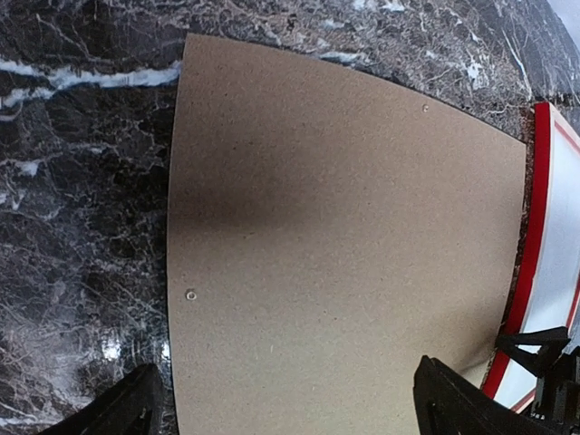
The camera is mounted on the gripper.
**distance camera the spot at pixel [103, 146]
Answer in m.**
0.112m

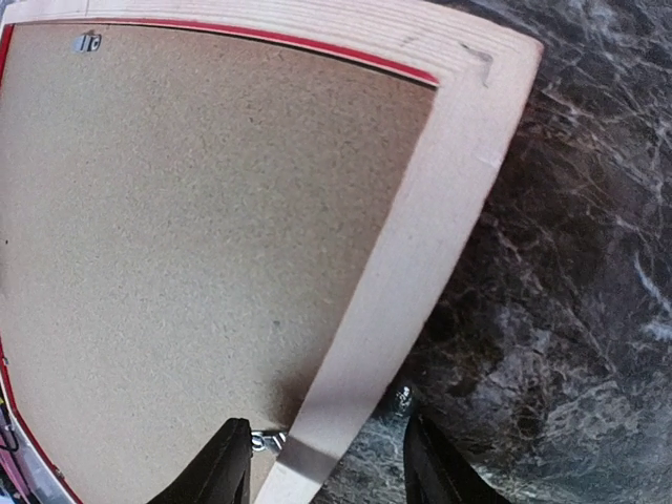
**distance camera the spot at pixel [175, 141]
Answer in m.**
0.105m

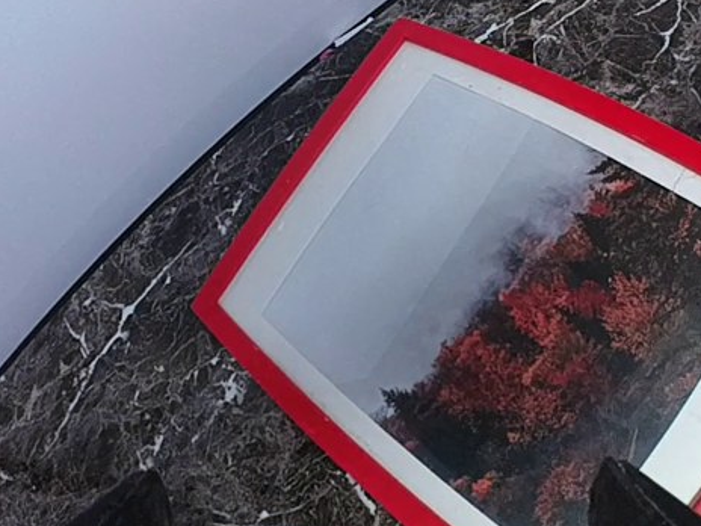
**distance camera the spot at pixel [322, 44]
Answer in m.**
0.621m

